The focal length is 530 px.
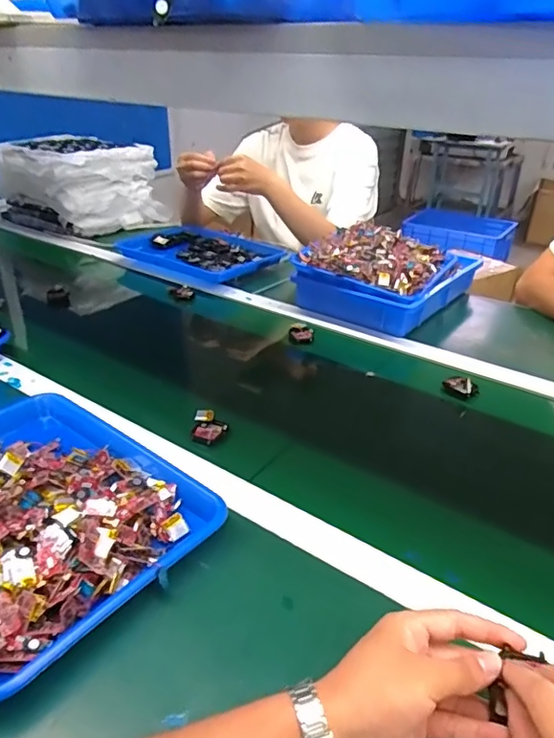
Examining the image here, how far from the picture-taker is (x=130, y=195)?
4.288 feet

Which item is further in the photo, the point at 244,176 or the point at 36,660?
the point at 244,176

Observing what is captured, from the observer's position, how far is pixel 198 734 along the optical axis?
299mm

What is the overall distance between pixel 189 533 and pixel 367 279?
0.556 meters

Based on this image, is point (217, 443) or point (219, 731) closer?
point (219, 731)

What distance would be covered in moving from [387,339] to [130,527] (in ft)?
1.776

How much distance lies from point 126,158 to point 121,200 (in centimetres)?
10.9

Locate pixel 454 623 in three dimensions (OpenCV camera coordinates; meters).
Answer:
(0.120, 0.171, 0.353)

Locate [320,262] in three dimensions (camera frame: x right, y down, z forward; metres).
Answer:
(0.074, -0.180, 0.917)

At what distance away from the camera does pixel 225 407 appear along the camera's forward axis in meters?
2.260

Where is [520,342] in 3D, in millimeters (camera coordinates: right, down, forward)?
(405, -44, 886)

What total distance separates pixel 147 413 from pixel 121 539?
5.784 feet

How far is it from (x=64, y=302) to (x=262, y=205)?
55.8cm

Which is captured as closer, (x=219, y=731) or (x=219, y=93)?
(x=219, y=731)

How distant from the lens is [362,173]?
120.8 cm

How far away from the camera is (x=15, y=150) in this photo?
1.239 meters

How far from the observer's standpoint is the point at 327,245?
0.980 meters

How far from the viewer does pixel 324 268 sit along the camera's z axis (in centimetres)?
91.1

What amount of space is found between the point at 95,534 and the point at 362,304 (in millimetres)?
586

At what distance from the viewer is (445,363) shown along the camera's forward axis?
0.801 metres

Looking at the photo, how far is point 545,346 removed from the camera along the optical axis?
2.891ft

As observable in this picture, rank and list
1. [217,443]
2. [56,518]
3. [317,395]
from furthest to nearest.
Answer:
1. [317,395]
2. [217,443]
3. [56,518]

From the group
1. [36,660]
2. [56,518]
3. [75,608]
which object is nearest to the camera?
[36,660]
